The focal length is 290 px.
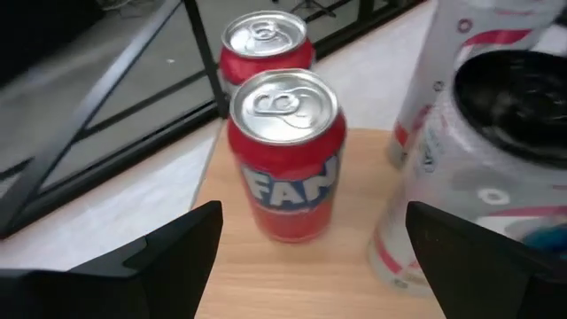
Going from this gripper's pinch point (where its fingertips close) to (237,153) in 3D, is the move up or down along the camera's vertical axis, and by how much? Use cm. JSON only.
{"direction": "up", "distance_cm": 2.3}

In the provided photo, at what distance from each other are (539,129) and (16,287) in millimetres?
122

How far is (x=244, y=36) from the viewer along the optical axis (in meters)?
0.185

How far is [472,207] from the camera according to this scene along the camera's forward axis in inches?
3.97

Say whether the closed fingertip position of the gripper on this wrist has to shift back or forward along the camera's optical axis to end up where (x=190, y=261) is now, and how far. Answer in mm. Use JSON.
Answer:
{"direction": "back", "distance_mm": 29}

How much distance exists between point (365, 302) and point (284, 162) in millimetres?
126

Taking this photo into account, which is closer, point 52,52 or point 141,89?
point 141,89

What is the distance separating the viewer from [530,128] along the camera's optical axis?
3.36 inches

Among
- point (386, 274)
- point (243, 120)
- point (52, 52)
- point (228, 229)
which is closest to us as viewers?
point (243, 120)

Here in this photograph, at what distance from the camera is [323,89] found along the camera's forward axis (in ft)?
0.492

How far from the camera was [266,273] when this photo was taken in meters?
0.211

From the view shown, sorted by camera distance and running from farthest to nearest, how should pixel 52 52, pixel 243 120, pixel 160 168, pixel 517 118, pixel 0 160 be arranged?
pixel 52 52 → pixel 0 160 → pixel 160 168 → pixel 243 120 → pixel 517 118

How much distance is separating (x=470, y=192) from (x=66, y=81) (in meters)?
2.233

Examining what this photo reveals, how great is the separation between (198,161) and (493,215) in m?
0.294

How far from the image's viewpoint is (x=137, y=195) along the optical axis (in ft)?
1.018

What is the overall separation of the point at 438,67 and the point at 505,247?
0.472 ft

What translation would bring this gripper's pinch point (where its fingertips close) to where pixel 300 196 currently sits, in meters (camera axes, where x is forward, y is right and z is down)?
(0.048, -0.002, 0.000)

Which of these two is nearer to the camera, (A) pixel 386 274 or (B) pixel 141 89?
(A) pixel 386 274

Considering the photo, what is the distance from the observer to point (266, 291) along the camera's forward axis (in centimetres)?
20.3

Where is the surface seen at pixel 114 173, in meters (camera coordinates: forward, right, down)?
(0.324, -0.195, 0.012)

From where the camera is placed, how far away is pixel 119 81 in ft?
0.483

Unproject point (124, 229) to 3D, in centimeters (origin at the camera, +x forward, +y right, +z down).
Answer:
(28.7, -16.3, 6.8)

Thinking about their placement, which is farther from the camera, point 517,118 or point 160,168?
point 160,168

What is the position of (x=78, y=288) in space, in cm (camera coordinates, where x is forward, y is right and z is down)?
(4.3, -3.2, 1.9)

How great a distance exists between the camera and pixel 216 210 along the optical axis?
0.325ft

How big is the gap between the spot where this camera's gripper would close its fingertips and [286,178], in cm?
3.6

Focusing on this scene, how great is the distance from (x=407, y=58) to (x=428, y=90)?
0.882 feet
